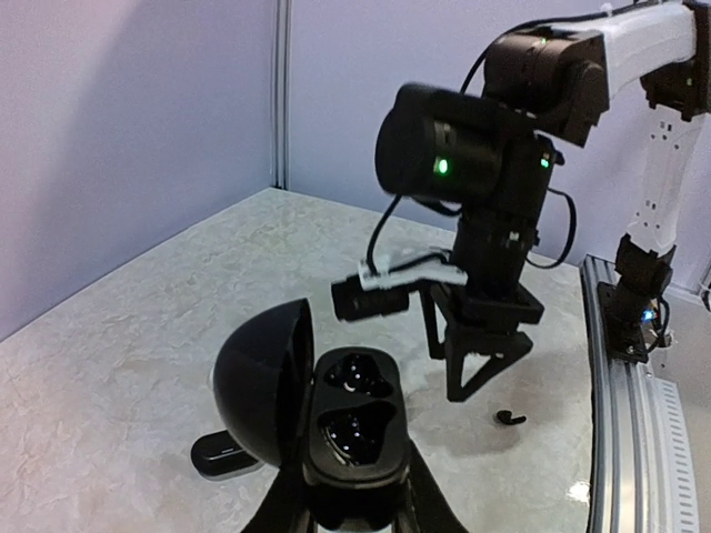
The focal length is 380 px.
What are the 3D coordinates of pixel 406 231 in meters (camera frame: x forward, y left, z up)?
(0.711, -0.102, 0.056)

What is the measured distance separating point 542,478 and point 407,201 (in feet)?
1.99

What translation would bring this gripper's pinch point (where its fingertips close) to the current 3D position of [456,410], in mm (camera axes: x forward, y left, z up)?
(267, -106, -101)

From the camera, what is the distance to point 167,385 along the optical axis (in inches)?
14.13

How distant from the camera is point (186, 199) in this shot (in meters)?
0.67

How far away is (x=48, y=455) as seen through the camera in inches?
9.94

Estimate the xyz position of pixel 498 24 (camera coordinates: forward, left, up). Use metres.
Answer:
(0.565, -0.267, 0.433)

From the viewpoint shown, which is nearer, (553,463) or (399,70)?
(553,463)

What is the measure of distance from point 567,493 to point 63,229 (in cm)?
70.9

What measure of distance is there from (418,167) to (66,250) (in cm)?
54.4

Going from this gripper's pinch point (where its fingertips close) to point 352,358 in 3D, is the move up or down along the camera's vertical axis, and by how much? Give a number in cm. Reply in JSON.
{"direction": "up", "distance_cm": 2.9}

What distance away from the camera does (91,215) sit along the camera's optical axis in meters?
0.49

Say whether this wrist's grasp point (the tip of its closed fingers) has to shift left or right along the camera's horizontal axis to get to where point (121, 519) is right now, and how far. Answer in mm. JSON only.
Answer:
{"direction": "left", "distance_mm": 193}

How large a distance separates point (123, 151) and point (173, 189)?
0.447ft

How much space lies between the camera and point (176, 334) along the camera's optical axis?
1.407 feet

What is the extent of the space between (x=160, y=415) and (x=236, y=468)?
104mm

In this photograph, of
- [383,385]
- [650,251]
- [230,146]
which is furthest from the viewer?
[230,146]

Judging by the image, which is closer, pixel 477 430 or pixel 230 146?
pixel 477 430

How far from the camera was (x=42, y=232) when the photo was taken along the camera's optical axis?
0.42m

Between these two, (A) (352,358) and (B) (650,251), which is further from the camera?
(B) (650,251)

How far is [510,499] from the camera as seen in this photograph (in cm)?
26.9

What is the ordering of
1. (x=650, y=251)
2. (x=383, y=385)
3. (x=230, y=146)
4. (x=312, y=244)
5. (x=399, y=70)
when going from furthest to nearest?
(x=230, y=146), (x=399, y=70), (x=312, y=244), (x=650, y=251), (x=383, y=385)

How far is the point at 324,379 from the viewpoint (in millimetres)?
83

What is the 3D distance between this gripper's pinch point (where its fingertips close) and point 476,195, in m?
0.17

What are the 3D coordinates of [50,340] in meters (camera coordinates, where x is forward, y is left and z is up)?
(0.384, 0.400, -0.105)

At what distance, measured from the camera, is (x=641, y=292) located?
1.416 ft

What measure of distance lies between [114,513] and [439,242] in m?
0.63
